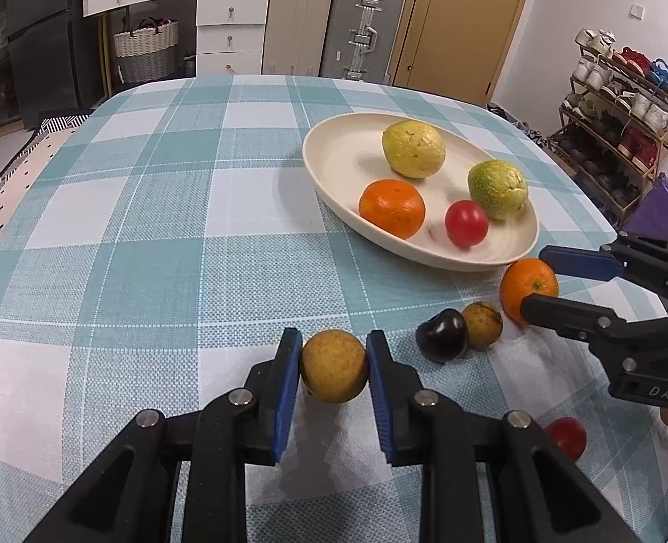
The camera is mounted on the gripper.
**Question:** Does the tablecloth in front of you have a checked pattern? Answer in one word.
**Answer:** Yes

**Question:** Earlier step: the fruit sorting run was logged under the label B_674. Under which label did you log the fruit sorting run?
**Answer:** B_674

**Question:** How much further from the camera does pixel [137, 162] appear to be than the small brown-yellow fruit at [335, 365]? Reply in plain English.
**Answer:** by 15.2 cm

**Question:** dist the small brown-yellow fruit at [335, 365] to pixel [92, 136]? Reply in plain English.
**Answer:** Roughly 41.8 cm in a straight line.

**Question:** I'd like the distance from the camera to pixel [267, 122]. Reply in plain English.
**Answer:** 34.2 cm.

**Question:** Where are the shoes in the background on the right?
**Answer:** The shoes are on the shelves of a rack.

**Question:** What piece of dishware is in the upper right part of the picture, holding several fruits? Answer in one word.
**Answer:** Plate

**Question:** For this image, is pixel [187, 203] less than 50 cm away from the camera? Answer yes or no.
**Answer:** yes

